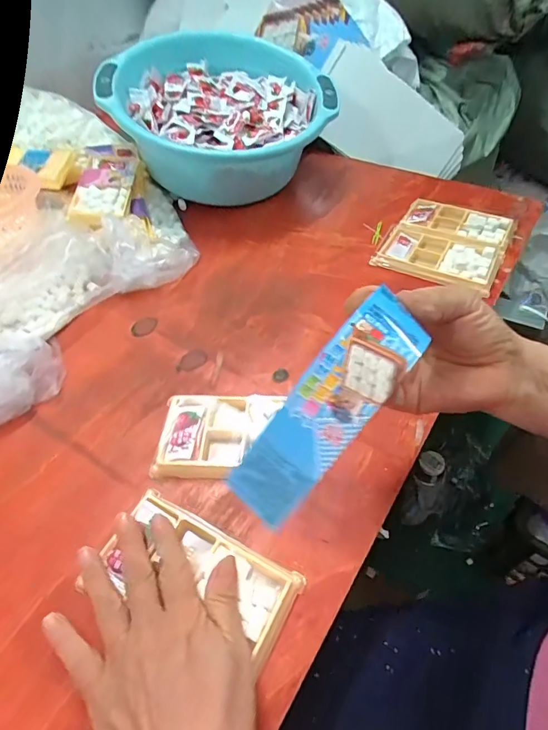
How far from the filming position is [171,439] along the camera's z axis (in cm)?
36.0

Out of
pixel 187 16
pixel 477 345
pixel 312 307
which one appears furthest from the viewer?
pixel 187 16

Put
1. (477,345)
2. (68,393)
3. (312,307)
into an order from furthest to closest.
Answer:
(312,307) → (68,393) → (477,345)

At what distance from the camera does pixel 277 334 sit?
452 millimetres

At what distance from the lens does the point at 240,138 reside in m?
0.59

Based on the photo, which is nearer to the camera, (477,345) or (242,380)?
(477,345)

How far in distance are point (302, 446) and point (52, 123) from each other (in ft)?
2.23

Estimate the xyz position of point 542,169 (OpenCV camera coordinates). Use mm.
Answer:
(671, -488, 1063)

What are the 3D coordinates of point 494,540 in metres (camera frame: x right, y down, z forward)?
(0.474, 0.377, 0.914)

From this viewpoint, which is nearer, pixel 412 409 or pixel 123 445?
pixel 412 409

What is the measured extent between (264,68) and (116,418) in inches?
22.40

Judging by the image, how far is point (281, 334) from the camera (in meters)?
0.45

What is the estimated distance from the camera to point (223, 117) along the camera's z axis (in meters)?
0.60

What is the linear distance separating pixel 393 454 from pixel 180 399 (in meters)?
0.19

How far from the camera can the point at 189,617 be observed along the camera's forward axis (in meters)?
0.25

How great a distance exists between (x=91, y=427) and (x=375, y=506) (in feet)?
0.83

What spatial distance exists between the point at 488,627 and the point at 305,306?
0.34 m

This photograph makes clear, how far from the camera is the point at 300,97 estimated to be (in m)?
0.62

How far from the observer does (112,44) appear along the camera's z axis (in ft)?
2.84

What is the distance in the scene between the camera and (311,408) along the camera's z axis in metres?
0.21

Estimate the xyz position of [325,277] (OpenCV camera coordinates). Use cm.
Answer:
(6.1, -10.3, 50.4)

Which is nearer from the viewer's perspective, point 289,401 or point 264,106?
point 289,401

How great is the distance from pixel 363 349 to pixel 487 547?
36.06 inches
